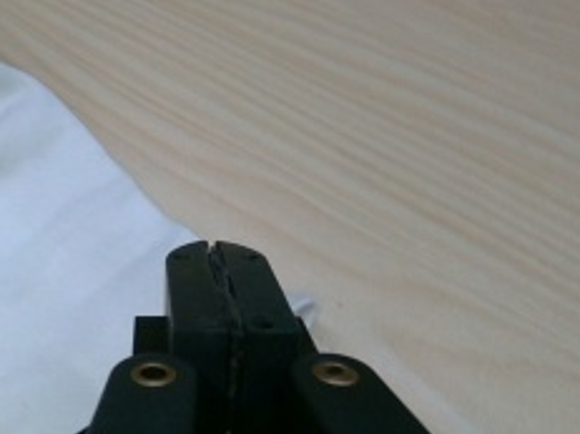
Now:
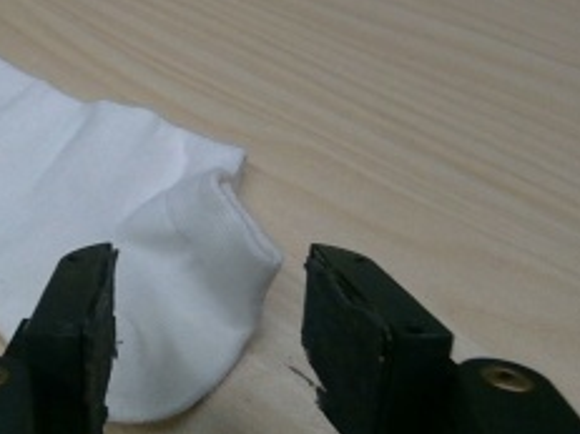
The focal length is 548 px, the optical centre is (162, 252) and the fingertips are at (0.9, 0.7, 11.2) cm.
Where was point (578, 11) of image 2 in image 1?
[528, 59]
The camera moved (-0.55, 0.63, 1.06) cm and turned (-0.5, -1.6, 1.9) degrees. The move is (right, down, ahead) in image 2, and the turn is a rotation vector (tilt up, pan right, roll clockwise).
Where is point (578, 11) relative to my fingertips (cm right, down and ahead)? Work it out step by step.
In image 1: (528, 59)
Lens distortion: small
With the camera's turn undone = (528, 59) rotated by (0.5, 1.6, -1.9) degrees = (545, 37)
Parallax in x = 545 − 578 = -33 px
Pixels from centre = 545 − 162 = 383 px
Depth = (focal length × move right − pixels from centre × move ahead) / parallax = (548 × (-0.55) − 383 × 1.06) / (-33) = (-301.4 − 405.98) / (-33) = -707.38 / (-33) = 21.4 cm
Right of the camera ≈ 16.5 cm
Down from the camera ≈ -9.6 cm
Offset = (right, down, depth) − fingertips = (16.5, -9.6, 21.4) − (0.9, 0.7, 11.2) = (15.6, -10.3, 10.2) cm
Would closing now pinch that exact spot? no
